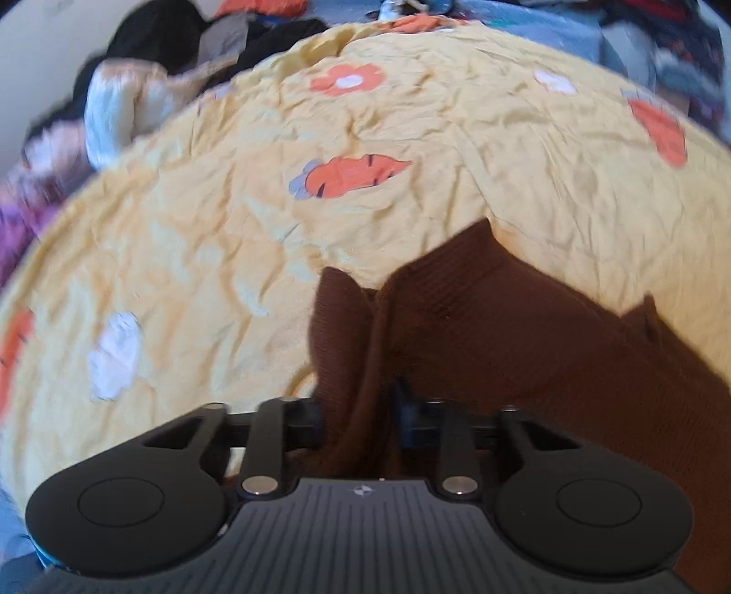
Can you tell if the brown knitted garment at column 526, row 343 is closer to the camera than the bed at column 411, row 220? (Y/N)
Y
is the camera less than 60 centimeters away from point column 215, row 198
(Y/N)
Y
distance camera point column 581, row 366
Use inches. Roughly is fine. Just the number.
5
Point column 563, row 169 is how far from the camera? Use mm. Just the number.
229
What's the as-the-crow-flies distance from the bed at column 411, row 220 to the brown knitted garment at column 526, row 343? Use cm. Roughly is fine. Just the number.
12
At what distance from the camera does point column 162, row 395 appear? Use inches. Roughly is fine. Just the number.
8
